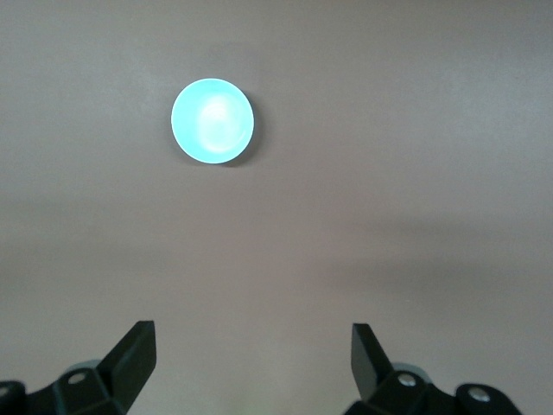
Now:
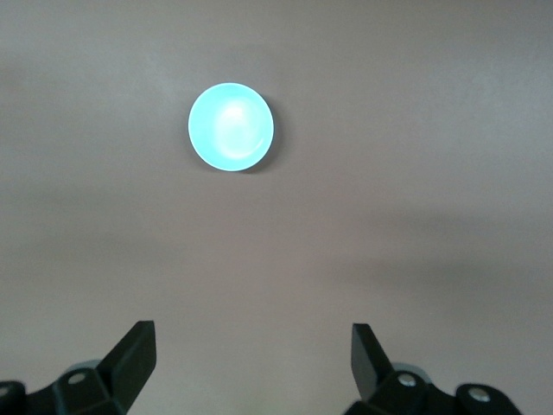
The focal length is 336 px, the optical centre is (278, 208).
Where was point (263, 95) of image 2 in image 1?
[244, 90]
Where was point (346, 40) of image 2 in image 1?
[323, 38]
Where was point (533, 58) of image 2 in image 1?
[497, 57]
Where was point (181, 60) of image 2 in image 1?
[163, 57]
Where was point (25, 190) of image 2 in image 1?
[7, 185]
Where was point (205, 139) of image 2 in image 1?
[187, 133]
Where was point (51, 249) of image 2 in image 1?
[34, 244]
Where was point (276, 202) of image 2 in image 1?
[257, 195]
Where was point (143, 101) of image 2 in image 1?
[126, 96]
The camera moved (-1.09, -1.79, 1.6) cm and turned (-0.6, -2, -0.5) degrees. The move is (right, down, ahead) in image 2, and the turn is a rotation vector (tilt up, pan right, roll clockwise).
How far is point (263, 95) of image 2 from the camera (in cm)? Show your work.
Match in image 1: (244, 90)
Lens distortion: small
Without the rotation = (244, 90) rotated by (0.6, 2, 0.5) degrees = (257, 86)
Disparity in y = 86 - 95 = -9 px, too small to triangulate
Estimated depth ≈ 48.7 cm
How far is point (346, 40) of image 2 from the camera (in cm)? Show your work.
Match in image 1: (323, 38)
Lens distortion: small
Without the rotation = (323, 38) rotated by (0.6, 2, 0.5) degrees = (337, 33)
Disparity in x = 337 - 346 = -9 px, too small to triangulate
Estimated depth ≈ 46.4 cm
